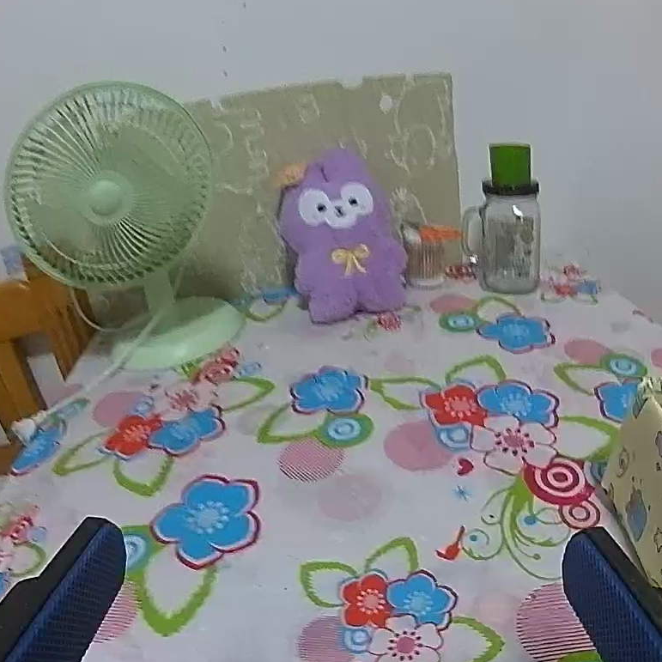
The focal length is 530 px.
Can you confirm whether the purple plush toy at pixel (337, 215) is wider than 30 cm?
Nope
With the green lid at pixel (508, 160) as the goal, is the required motion of the green desk fan at pixel (108, 176) to the left or to the right in the image?
Right
Pick the green desk fan at pixel (108, 176) as your reference: is the purple plush toy at pixel (337, 215) to the left or to the right in the frame?
Right
